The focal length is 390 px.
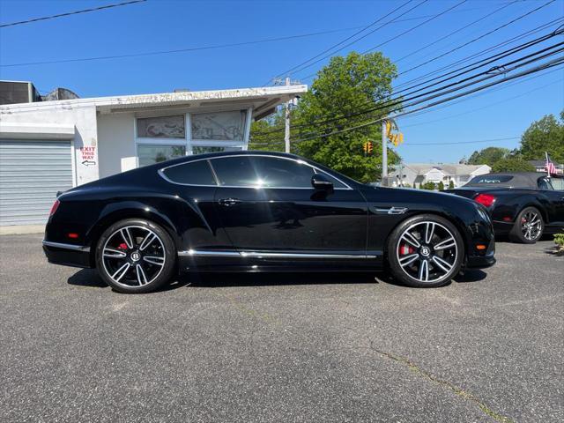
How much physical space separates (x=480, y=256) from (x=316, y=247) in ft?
5.73

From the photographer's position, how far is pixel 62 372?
7.72 feet

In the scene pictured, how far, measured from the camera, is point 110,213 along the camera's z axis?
3916mm

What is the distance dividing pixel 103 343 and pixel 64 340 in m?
0.30

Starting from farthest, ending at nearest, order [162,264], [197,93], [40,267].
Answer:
1. [197,93]
2. [40,267]
3. [162,264]

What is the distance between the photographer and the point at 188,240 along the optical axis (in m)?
3.93

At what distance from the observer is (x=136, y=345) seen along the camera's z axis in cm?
271

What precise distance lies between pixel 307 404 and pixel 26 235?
9.37 m

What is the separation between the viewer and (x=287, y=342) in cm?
276

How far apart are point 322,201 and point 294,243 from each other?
0.52m

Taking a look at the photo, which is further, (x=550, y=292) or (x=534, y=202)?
(x=534, y=202)

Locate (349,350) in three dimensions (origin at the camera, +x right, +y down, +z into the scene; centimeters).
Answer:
(46, 94, 264)

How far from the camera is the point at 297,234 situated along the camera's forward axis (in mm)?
3951

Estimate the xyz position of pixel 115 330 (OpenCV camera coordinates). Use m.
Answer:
(-1.28, 0.91, 2.98)

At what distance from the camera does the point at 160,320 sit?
320cm

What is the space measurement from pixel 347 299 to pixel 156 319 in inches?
68.5

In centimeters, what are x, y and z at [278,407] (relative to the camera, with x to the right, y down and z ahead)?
(-2, 100, 200)

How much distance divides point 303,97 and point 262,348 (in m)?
36.9

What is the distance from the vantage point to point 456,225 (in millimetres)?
4109

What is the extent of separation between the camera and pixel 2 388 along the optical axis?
7.09 ft

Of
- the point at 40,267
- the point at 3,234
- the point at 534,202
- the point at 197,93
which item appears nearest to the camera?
the point at 40,267

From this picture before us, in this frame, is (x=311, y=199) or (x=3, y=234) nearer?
(x=311, y=199)

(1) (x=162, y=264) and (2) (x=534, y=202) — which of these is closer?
(1) (x=162, y=264)
